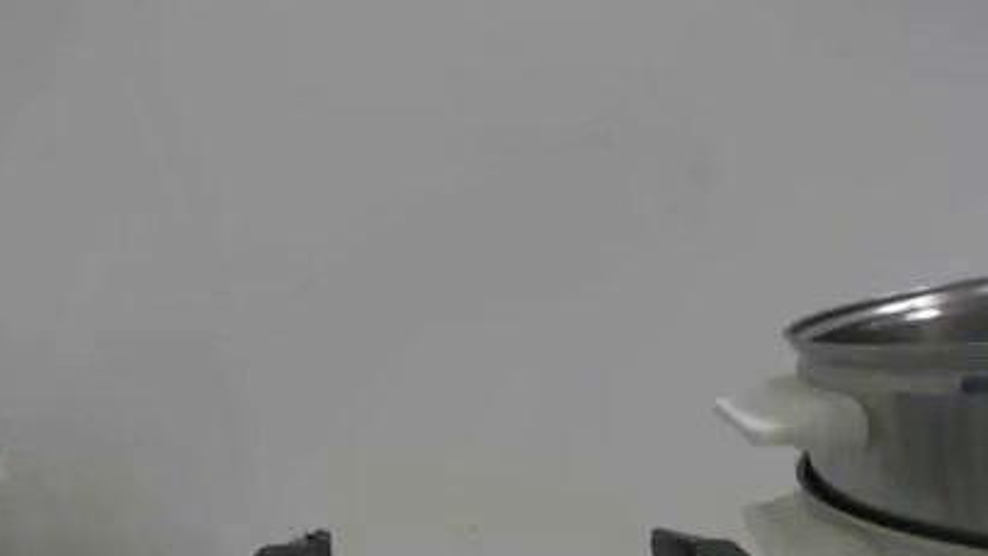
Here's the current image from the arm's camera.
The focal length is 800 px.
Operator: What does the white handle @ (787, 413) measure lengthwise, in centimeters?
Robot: Roughly 6.9 cm
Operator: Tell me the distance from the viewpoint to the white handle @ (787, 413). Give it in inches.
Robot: Roughly 13.2 in
